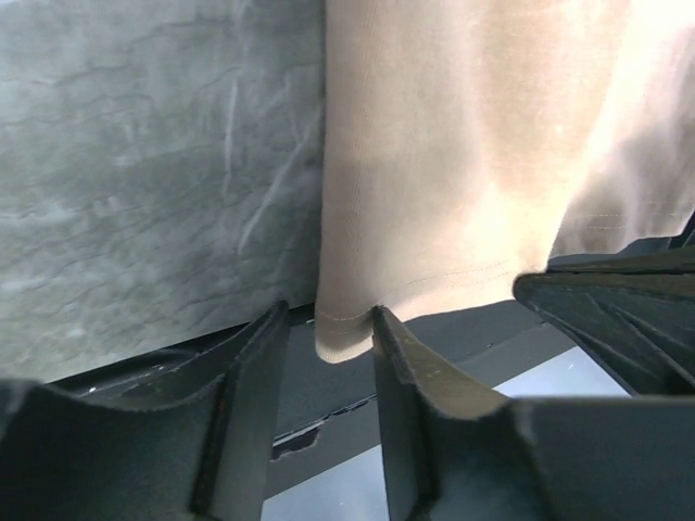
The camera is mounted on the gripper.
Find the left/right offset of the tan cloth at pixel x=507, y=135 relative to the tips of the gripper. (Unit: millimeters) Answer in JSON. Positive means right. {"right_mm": 60}
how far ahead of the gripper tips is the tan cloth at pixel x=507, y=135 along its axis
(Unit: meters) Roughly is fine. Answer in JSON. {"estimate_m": 0.04}
